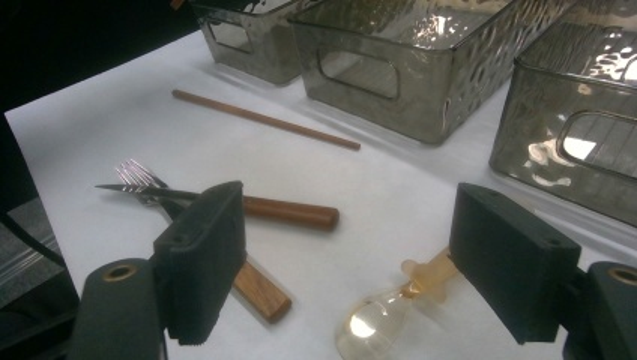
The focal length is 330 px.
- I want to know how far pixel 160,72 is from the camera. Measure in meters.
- 0.439 meters or so.
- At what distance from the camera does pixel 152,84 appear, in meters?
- Roughly 0.417 meters.
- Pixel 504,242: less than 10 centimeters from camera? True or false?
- true
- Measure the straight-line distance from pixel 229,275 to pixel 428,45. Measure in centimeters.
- ~36.2 centimeters
